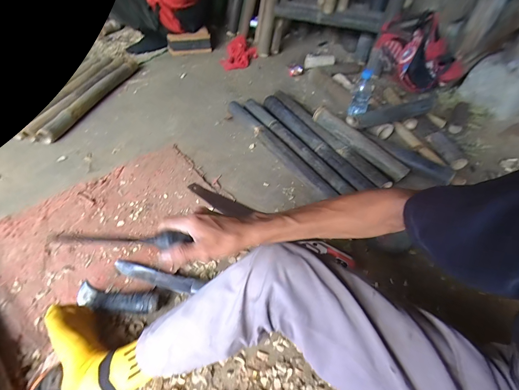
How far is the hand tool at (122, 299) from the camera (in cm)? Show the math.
Edge pixels: (77, 292), (158, 306)
True span across the view: about 18.5 cm
Apparent span = sqrt((158 - 77)^2 + (306 - 292)^2) = 82 px
Focal length: about 270 px
Distance from the camera = focal length * true span / apparent span = 270 * 18.5 / 82 = 60.9 cm
